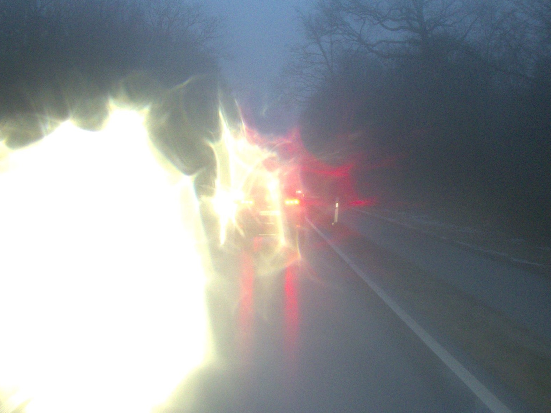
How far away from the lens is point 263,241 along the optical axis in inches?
1128

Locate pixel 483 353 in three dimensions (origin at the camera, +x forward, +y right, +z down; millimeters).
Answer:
(11314, 1970, 1385)

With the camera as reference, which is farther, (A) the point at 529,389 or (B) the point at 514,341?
(B) the point at 514,341

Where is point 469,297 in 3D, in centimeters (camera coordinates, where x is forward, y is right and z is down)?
(1717, 279, 130)

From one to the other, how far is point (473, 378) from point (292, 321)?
19.1m

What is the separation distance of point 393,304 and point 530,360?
5.12m

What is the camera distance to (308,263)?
28.8 meters

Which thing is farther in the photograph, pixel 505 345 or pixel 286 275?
pixel 286 275

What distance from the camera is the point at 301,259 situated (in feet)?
94.4

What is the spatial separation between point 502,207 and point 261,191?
2446 centimetres

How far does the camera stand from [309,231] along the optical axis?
28.7 meters

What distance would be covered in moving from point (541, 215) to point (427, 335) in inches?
1088

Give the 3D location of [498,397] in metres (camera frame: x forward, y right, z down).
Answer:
(8.71, 1.63, 1.39)

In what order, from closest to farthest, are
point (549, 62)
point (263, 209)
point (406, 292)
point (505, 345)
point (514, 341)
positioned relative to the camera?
point (505, 345) < point (514, 341) < point (406, 292) < point (263, 209) < point (549, 62)

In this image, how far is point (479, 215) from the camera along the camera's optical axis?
167 feet

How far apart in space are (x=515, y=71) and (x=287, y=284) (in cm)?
2065

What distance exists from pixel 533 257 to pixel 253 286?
21.8 ft

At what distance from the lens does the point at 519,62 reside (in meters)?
39.7

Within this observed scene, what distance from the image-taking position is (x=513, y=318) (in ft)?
48.4

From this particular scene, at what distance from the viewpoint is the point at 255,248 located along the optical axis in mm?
28780

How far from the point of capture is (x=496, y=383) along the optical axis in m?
8.86

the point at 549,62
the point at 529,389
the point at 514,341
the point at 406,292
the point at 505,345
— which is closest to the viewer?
the point at 529,389

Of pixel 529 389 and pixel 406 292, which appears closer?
pixel 529 389
